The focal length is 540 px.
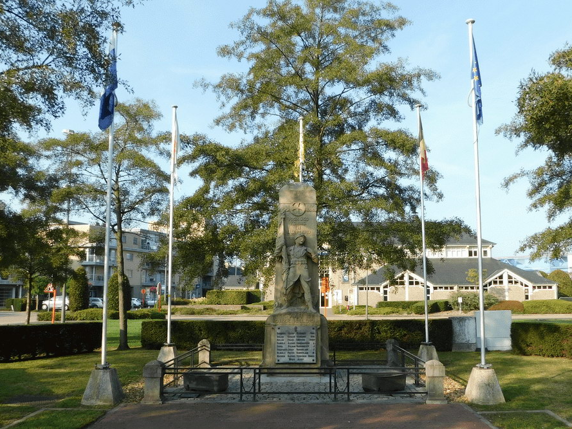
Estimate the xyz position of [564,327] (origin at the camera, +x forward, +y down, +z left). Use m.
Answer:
(18.78, 3.88, -9.56)

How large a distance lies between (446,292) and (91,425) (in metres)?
56.1

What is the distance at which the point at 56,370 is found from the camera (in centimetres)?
1599

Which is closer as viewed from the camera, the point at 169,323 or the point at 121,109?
the point at 169,323

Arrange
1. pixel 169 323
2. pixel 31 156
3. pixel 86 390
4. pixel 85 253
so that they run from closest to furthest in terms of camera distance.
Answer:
pixel 86 390, pixel 169 323, pixel 31 156, pixel 85 253

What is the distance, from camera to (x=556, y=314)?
159 ft

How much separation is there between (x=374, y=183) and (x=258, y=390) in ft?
38.2

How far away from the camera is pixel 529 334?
19.7m

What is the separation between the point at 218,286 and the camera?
22.0 m

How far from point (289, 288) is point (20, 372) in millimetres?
8371

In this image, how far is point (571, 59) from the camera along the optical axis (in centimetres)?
1593

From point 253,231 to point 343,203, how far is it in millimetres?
3457

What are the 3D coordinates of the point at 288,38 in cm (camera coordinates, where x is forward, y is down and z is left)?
(2067, -670, -10)

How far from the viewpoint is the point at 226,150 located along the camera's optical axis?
1921cm

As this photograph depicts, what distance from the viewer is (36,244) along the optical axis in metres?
17.5

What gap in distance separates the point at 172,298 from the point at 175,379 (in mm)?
60780

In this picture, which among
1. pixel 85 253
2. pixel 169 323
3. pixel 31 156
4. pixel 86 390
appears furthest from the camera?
pixel 85 253

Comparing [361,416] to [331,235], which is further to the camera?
[331,235]

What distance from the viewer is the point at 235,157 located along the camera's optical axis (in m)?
19.4

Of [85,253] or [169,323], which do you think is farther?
[85,253]

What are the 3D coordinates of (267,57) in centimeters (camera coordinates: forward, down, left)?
(2093, -605, 72)

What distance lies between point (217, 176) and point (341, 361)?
7.70 m

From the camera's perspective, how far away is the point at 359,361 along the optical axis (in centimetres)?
1617
